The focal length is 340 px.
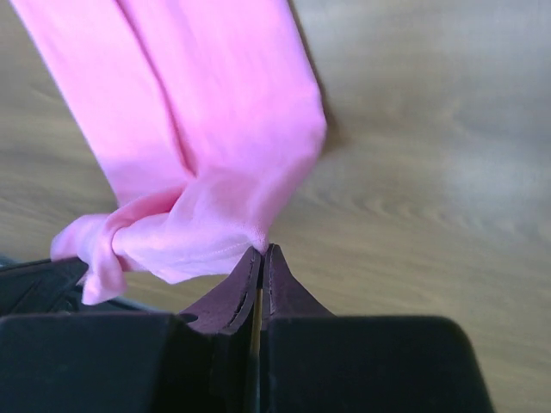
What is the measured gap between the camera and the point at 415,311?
273mm

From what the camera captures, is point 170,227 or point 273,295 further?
point 170,227

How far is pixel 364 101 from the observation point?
22.1 cm

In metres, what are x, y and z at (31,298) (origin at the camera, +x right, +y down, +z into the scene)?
(-0.189, 0.069, 0.258)

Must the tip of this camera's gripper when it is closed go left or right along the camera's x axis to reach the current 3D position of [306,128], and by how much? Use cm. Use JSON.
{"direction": "right", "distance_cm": 2.5}

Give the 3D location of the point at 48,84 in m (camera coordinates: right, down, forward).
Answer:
(-0.207, -0.113, 0.304)

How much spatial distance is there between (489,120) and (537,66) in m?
0.034

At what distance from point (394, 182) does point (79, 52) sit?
26.7 cm

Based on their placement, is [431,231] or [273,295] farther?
[431,231]

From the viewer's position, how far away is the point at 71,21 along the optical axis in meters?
0.262

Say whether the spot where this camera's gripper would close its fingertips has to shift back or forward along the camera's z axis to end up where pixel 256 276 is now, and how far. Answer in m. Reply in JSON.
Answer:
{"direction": "back", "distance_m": 0.044}

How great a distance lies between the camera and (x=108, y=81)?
0.273m

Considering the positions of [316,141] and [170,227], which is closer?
[170,227]

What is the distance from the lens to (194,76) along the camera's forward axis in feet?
0.813

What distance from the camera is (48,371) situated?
3.1 cm

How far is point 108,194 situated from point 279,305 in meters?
0.306

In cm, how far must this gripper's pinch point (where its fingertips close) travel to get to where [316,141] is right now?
11.1

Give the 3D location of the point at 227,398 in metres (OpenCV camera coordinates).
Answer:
(-0.009, 0.033, 0.060)

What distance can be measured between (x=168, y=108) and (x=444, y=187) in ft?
0.686

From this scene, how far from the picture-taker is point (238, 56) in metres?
0.233

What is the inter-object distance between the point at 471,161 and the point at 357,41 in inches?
4.07

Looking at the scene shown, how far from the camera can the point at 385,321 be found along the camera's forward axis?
3.3 cm

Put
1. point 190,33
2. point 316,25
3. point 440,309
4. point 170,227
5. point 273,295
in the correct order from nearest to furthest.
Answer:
point 273,295, point 170,227, point 316,25, point 190,33, point 440,309

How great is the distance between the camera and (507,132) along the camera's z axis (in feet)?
0.659

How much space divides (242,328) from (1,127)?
43.0cm

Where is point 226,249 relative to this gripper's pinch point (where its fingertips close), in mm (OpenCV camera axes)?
(-19, 1, 16)

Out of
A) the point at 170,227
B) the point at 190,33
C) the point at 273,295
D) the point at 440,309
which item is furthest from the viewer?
the point at 440,309
